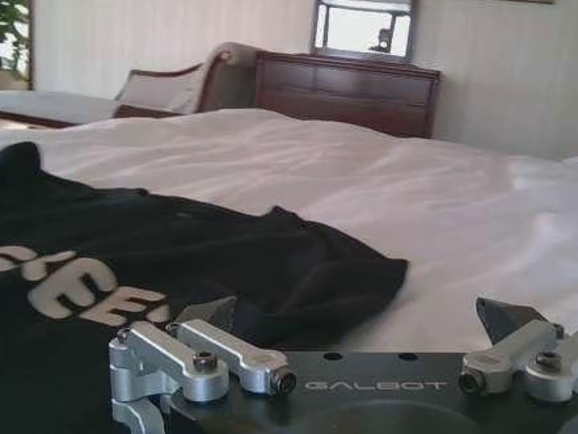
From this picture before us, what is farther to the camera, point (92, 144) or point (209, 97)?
point (209, 97)

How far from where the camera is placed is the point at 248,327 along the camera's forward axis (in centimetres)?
31.2

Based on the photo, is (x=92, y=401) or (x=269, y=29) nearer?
(x=92, y=401)

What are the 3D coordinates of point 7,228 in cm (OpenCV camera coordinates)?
(-24.5, 1.0, 47.0)

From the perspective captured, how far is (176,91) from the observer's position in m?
3.843

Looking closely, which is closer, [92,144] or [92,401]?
[92,401]

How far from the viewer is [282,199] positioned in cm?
66.2

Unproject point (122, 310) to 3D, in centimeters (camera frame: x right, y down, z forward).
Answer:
(-11.6, 6.5, 37.4)

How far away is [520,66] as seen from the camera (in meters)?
3.218

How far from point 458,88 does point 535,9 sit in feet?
2.253

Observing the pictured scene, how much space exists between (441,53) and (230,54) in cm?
142.3

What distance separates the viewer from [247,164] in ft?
2.740

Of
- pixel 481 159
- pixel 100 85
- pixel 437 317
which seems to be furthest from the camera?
pixel 100 85

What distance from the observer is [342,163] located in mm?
940

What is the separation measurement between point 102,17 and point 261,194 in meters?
3.980

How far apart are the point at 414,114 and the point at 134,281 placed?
284.3 cm

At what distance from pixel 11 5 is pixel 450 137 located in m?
4.005

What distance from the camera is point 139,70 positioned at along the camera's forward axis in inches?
157.04

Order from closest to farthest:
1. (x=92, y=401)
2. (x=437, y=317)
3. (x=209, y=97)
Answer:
(x=92, y=401) < (x=437, y=317) < (x=209, y=97)

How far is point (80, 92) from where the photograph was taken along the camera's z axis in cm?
426.7

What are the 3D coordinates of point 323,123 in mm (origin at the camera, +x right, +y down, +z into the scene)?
(104, -281, 1535)

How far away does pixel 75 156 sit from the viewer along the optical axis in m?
0.781

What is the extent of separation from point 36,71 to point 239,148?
4060mm
